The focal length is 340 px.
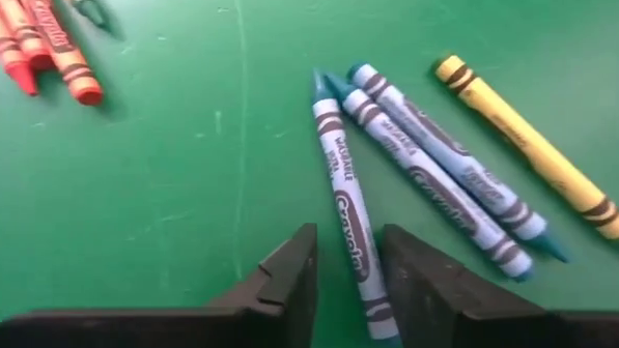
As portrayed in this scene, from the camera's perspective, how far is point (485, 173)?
105 millimetres

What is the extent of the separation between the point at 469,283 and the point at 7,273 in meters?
0.14

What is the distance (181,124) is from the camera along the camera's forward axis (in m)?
0.12

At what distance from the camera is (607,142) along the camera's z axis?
0.11 metres

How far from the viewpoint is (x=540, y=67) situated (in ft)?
0.39

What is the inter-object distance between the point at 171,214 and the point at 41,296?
5.0 centimetres

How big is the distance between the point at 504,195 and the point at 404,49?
2.45 inches

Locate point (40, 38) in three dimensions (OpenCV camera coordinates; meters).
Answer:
(-0.098, -0.049, 0.126)

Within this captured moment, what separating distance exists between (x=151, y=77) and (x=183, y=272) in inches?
2.87

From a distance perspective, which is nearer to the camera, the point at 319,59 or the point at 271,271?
the point at 271,271

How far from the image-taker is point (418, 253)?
0.08 metres

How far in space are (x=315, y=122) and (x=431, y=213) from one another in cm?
5.0

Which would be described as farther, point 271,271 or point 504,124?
point 504,124

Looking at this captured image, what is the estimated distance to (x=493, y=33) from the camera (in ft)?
0.40

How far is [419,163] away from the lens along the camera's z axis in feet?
0.35

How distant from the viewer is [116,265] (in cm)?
11.4

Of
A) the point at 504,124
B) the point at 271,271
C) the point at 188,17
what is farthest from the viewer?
the point at 188,17

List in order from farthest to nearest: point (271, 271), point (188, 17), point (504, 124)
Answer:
point (188, 17), point (504, 124), point (271, 271)

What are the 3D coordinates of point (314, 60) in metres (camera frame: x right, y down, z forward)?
(0.002, -0.042, 0.125)

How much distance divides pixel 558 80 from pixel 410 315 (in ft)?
0.33

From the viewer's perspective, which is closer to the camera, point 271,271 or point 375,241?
point 271,271

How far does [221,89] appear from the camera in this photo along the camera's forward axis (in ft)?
0.41

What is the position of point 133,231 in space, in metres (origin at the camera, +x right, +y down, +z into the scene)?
(-0.060, 0.020, 0.116)
